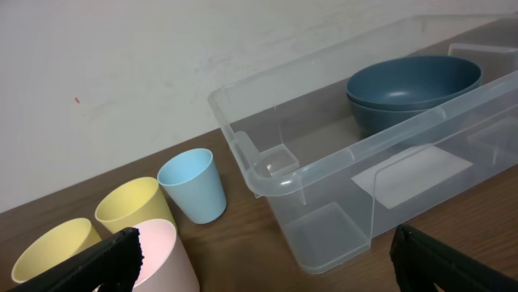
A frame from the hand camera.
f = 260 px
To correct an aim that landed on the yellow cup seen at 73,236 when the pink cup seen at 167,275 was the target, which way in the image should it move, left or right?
right
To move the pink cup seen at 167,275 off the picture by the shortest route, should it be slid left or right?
left
